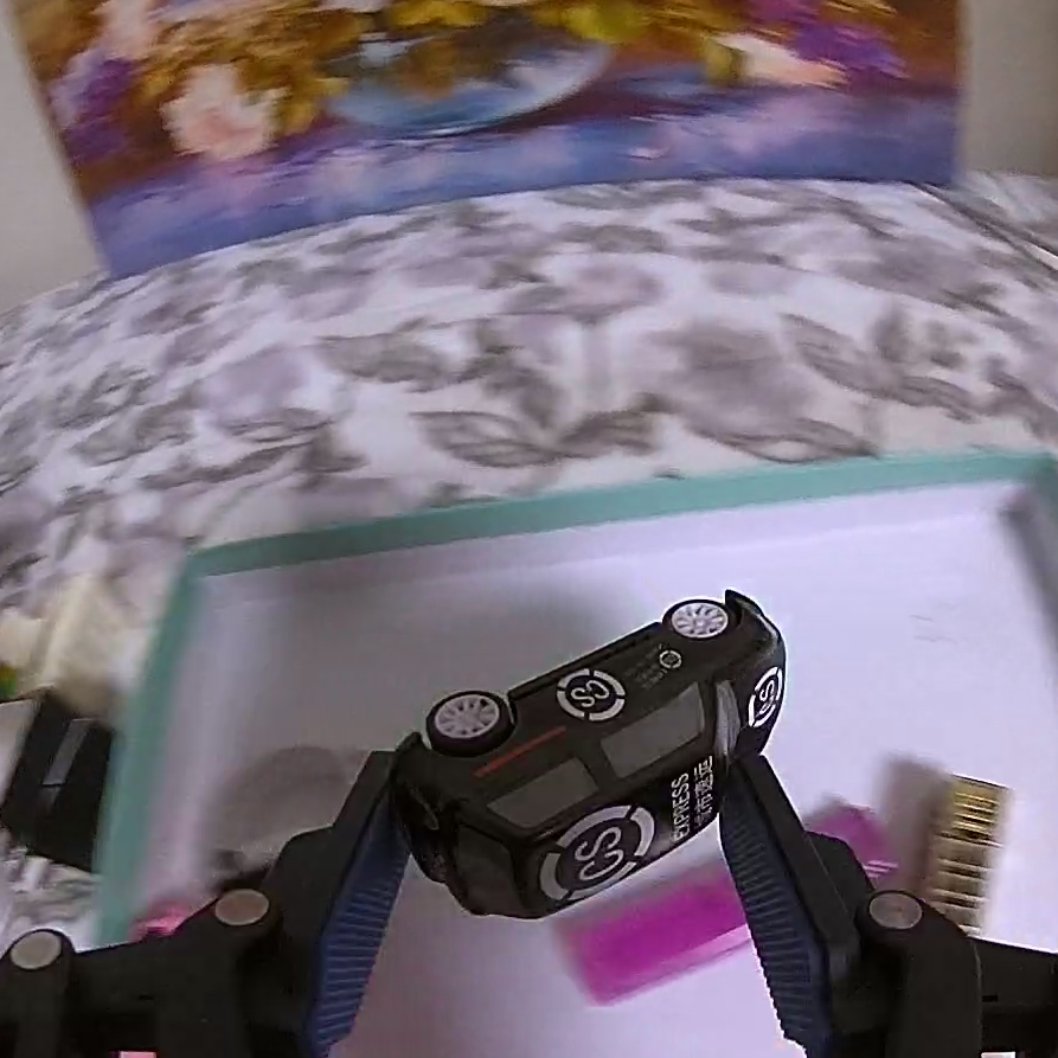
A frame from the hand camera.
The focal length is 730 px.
**Check whether the width of the black toy car is under 4.6 centimetres. Reply YES or NO.**
YES.

**Let me know the depth of the black toy car. Give it in centimeters.**
9.3 centimetres.

